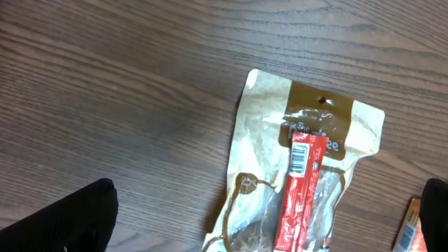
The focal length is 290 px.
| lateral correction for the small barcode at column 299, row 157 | right |
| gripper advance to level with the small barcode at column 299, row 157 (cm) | 14 |
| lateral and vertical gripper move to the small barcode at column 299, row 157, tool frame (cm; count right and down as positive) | (3, 10) |
